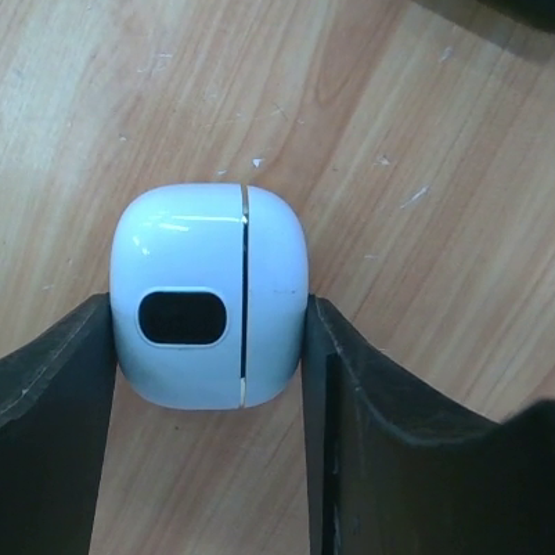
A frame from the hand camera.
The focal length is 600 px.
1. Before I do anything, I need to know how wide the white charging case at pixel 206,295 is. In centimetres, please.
4.3
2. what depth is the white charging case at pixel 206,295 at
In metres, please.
0.126
